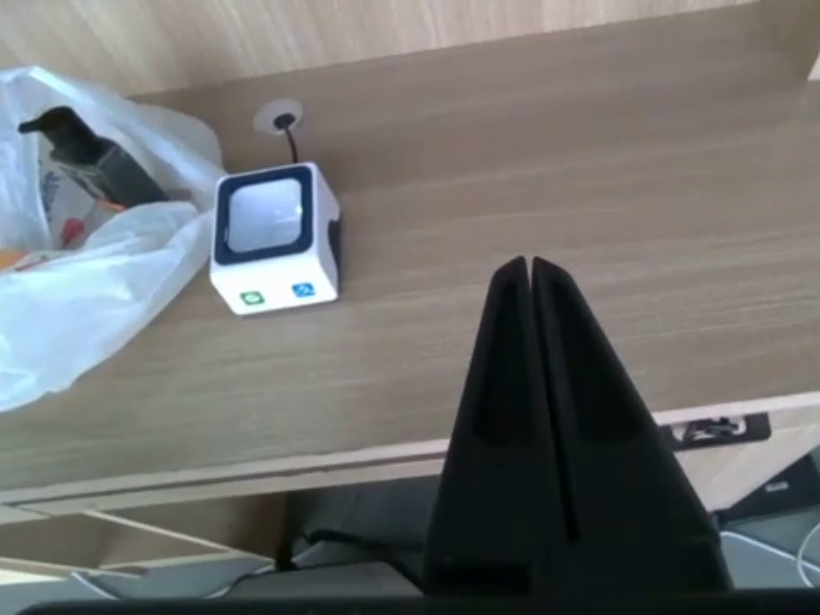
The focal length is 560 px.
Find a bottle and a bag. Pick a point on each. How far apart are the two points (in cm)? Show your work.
Bottle: at (89, 156), depth ≈ 46.2 cm
Bag: at (46, 315), depth ≈ 41.0 cm
Offset across the image ≈ 13.3 cm
Depth offset = 46.2 - 41.0 = 5.2 cm
Straight-line distance = √(offset across the image² + depth offset²) = √(13.3² + 5.2²) = 14.3 cm
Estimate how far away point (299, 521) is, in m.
0.96
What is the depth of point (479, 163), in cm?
54.5
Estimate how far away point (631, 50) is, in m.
0.61
